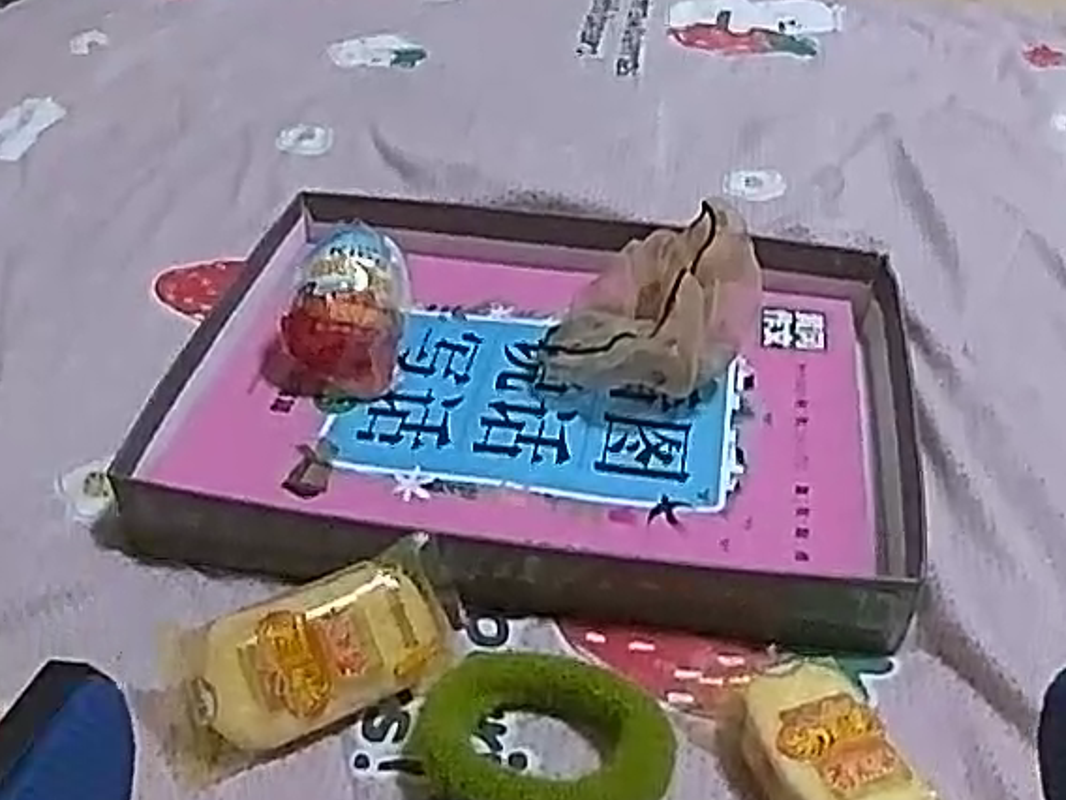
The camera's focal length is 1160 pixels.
> Would the yellow packet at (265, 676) be narrow enough for fingers opened to 3 centimeters? Format: JSON
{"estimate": false}
> In which horizontal direction must the yellow packet be translated to be centred in the frame? Format: JSON
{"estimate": "right"}
